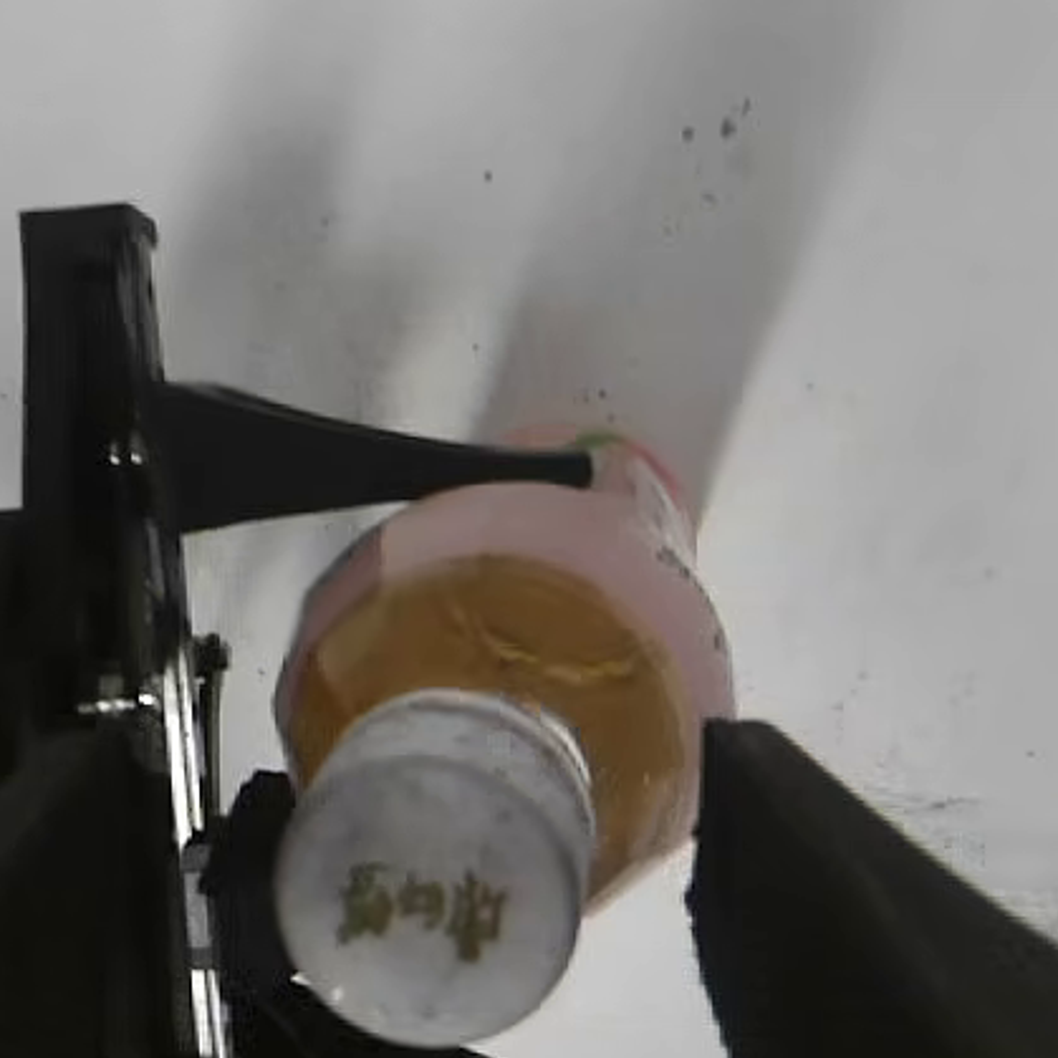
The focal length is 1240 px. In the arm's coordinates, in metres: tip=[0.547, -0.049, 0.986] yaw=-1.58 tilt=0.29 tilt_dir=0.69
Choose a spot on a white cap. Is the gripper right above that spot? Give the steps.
White cap: at (438, 839)
Going straight down, the gripper lands at: (413, 818)
Gap right in the image: about 0.003 m
Gap up in the image: about 0.001 m
Image right, in the arm's axes = (cos(yaw), sin(yaw)) = (cos(-1.58), sin(-1.58)) = (-0.009, -1.000)
Image up, in the arm's axes = (-sin(yaw), cos(yaw)) = (1.000, -0.009)
Move = gap right * image right + gap up * image up = 0.003 * (-0.009, -1.000) + 0.001 * (1.000, -0.009) = (0.001, -0.003) m
Target = tip + move = (0.547, -0.049) + (0.001, -0.003) = (0.548, -0.052) m
Length of the move = sqrt(0.001^2 + (-0.003)^2) = 0.003 m
Lined up (within 0.02 m)? 0.003 < 0.02, so yes
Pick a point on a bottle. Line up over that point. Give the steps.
Bottle: at (506, 675)
Going straight down, the gripper lands at: (413, 818)
Gap right in the image: about 0.005 m
Gap up in the image: about 0.004 m
Image right, in the arm's axes = (cos(yaw), sin(yaw)) = (cos(-1.58), sin(-1.58)) = (-0.009, -1.000)
Image up, in the arm's axes = (-sin(yaw), cos(yaw)) = (1.000, -0.009)
Move = gap right * image right + gap up * image up = 0.005 * (-0.009, -1.000) + 0.004 * (1.000, -0.009) = (0.004, -0.005) m
Target = tip + move = (0.547, -0.049) + (0.004, -0.005) = (0.551, -0.054) m
Length of the move = sqrt(0.004^2 + (-0.005)^2) = 0.006 m
Already lined up (within 0.02 m)? 0.006 < 0.02, so yes
